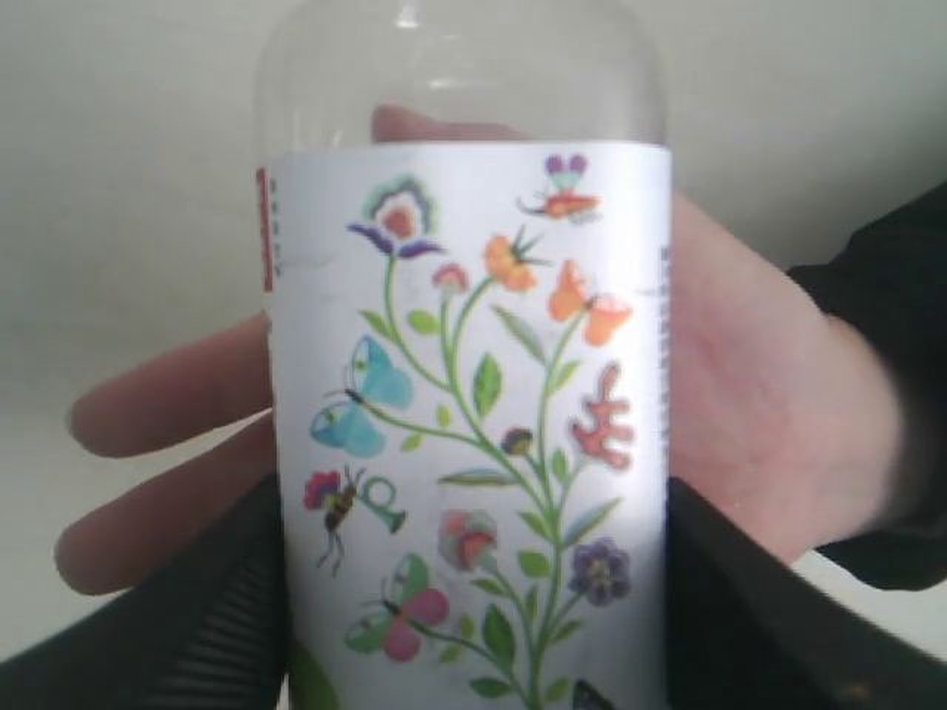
[request] Please say if the dark sleeve at (890, 369) is on the left or right of the tool. Tell me briefly.
[reply] Easy: right.
[request] Shift the hand to face the white leaf-and-flower label at (475, 428): how much over and up or down? Tell me briefly.
[reply] 0.001 m left and 0.030 m up.
[request] How far is the dark sleeve at (890, 369) in front of your fingers, counting only the gripper's forward direction? Tell me briefly.
[reply] Estimated 0.060 m.
